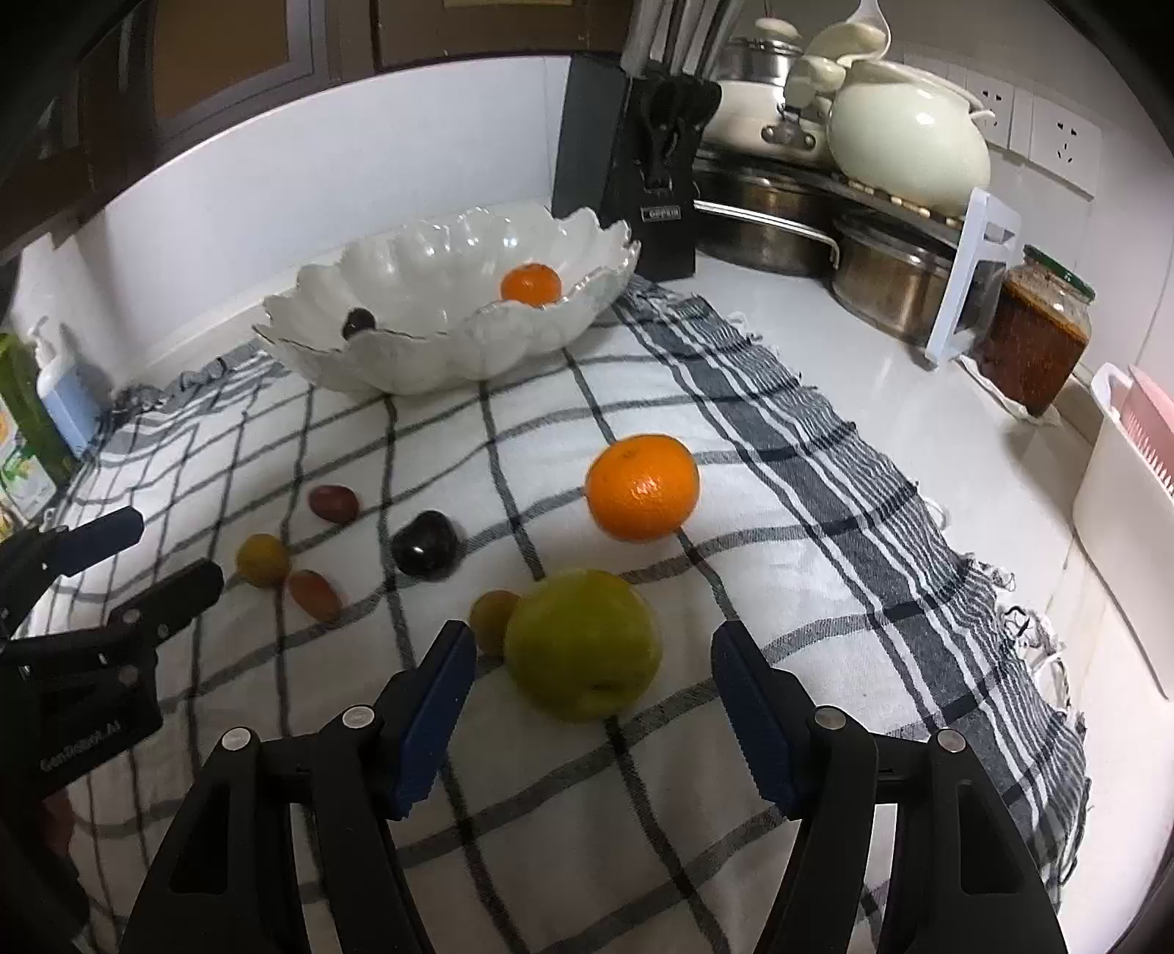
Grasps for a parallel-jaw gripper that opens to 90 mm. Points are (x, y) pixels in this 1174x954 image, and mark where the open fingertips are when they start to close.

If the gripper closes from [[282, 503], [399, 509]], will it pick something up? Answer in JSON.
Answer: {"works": true}

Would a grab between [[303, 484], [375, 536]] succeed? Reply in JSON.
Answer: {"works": true}

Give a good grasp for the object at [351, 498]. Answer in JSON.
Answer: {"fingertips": [[321, 537], [346, 482]]}

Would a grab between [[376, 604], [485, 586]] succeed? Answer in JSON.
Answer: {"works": false, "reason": "slips"}

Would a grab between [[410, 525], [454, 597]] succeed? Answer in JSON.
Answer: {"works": true}

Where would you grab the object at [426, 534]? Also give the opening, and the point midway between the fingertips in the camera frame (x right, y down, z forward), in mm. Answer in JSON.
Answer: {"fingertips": [[406, 616], [445, 502]], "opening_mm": 59, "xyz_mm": [-70, 20, 180]}

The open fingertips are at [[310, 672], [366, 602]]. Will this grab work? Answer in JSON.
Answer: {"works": false, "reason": "misses"}

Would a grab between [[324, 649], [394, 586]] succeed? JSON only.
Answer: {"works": false, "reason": "misses"}

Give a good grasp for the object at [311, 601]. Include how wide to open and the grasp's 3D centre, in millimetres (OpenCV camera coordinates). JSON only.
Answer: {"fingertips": [[288, 628], [346, 567]], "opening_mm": 39, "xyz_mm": [-120, 40, 167]}

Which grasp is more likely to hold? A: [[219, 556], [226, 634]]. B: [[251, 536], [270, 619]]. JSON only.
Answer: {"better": "B", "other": "misses"}

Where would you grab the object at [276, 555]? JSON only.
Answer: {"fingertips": [[226, 588], [313, 547]]}

